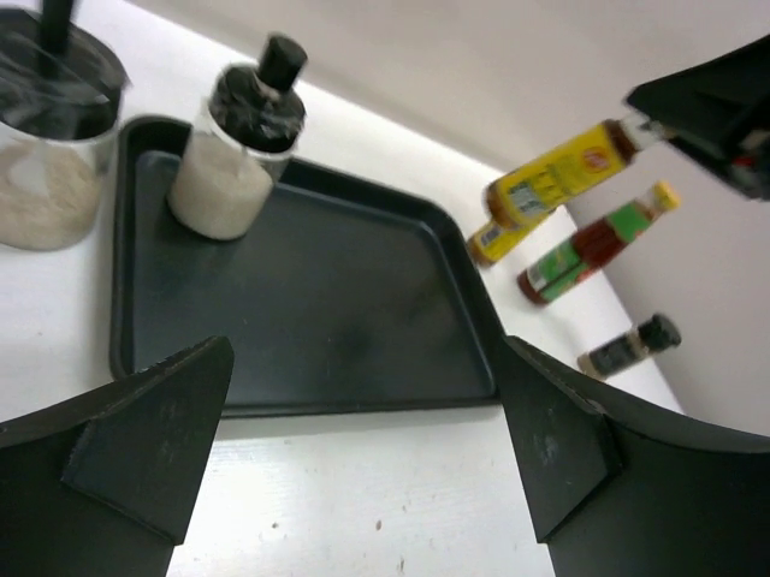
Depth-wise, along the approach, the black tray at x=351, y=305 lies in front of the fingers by 160mm.
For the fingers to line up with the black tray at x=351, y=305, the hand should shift 16mm to the left.
